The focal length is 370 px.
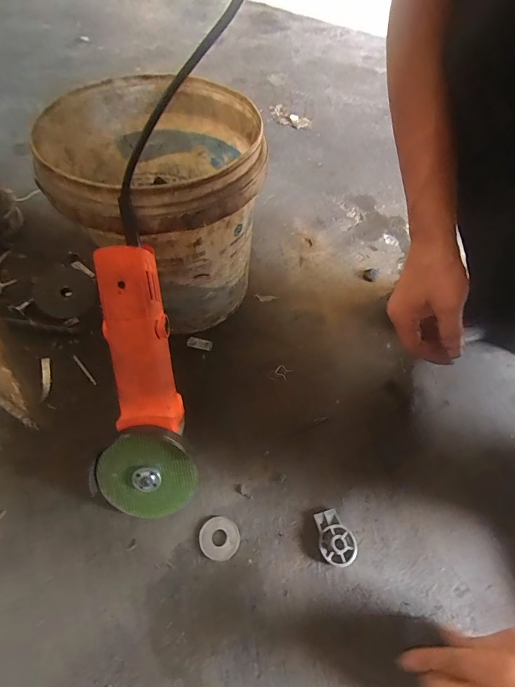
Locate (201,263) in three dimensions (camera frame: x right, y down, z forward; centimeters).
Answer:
(-6.8, -9.7, 44.6)

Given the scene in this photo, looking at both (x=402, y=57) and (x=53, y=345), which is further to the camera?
(x=53, y=345)

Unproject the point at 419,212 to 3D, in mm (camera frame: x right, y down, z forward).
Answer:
(160, -129, 363)

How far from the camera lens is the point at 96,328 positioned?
0.552 m

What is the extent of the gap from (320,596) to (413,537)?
0.122 metres

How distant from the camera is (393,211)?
74.6cm

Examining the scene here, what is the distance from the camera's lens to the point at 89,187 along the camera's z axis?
345 mm

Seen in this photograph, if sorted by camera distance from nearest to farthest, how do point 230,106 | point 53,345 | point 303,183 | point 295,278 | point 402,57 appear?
point 402,57 → point 230,106 → point 53,345 → point 295,278 → point 303,183

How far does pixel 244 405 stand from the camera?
503 mm

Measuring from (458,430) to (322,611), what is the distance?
277 mm

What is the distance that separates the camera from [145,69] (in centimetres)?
109.9

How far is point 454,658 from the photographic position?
12.19 inches

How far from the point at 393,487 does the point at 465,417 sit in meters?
0.150

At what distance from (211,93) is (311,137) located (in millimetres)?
497

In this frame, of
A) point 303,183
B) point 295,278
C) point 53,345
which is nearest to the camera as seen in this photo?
point 53,345

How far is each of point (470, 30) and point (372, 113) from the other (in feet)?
2.607

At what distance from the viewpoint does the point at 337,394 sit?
507 millimetres

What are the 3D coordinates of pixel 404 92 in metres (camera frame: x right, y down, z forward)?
(0.139, -0.237, 0.347)

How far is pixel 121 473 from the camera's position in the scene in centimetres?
38.7

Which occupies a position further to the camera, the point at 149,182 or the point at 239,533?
the point at 149,182

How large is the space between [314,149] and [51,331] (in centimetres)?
71.8

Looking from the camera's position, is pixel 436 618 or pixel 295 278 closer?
pixel 436 618

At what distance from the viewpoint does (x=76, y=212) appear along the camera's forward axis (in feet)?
1.185
